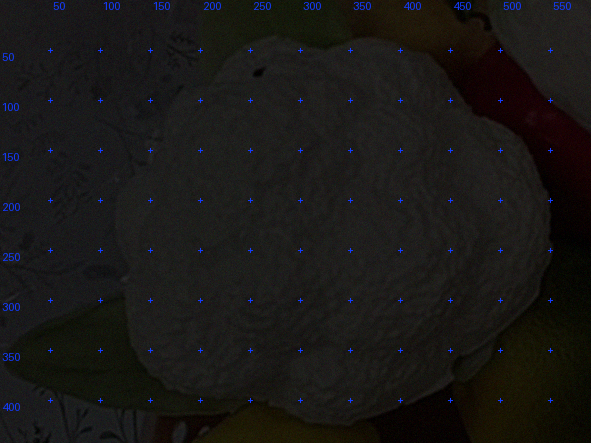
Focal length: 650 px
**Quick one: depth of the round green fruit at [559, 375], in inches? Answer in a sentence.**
The distance between the camera and the round green fruit at [559, 375] comes out to 6.5 inches.

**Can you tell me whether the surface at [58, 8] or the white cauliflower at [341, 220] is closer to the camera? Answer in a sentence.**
Looking at the surface at [58, 8] and the white cauliflower at [341, 220], the camera sits closer to the white cauliflower at [341, 220].

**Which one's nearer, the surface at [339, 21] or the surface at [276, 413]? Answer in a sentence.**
Of the two, the surface at [339, 21] and the surface at [276, 413], the one nearest the camera is the surface at [276, 413].

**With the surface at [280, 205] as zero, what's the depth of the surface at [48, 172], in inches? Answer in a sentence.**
How much farther the surface at [48, 172] is than the surface at [280, 205] from the camera: 9.6 inches.

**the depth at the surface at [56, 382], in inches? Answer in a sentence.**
The surface at [56, 382] has a depth from the camera of 6.1 inches.

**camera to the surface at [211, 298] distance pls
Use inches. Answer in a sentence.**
The surface at [211, 298] sits 5.6 inches from the camera.

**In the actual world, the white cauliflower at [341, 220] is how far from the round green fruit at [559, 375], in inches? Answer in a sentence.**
The round green fruit at [559, 375] lies at a distance from the white cauliflower at [341, 220] of about 3.1 inches.

